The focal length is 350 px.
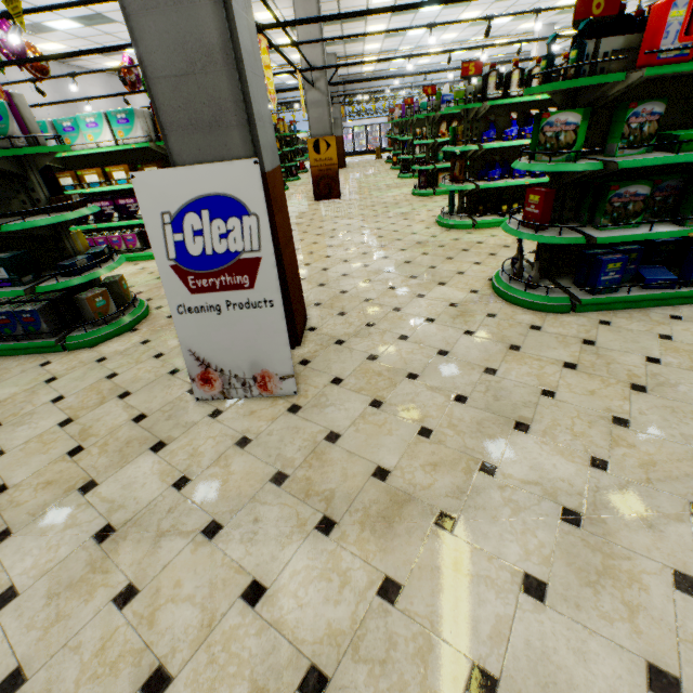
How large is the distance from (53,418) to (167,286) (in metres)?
1.56

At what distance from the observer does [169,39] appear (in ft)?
7.18

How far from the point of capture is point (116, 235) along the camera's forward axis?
261 inches

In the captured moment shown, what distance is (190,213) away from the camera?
91.1 inches

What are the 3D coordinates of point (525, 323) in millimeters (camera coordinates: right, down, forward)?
(1753, -228, 3389)

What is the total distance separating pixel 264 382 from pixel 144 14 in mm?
2486

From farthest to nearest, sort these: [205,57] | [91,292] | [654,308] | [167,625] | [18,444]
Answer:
[91,292] > [654,308] > [18,444] > [205,57] > [167,625]

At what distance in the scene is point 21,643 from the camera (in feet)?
5.01

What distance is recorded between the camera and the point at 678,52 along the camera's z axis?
247cm

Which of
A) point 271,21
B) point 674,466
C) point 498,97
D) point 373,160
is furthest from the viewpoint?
point 373,160

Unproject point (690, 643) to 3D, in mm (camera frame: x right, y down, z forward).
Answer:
(1298, 1123, 1309)

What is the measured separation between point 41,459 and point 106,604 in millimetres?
1409

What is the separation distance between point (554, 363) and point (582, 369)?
188mm

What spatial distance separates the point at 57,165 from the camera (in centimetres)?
632

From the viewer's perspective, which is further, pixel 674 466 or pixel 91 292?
pixel 91 292

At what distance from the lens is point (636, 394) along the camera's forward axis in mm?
2428

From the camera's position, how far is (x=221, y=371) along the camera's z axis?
2.75 metres

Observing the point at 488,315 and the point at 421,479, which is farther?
the point at 488,315

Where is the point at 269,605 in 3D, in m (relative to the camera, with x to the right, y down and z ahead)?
(-0.35, 1.16, 1.55)

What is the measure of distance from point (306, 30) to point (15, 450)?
450 inches

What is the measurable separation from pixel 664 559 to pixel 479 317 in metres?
2.37

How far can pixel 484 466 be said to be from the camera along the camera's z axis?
2.06 meters

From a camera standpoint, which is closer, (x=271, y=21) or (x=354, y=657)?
(x=354, y=657)
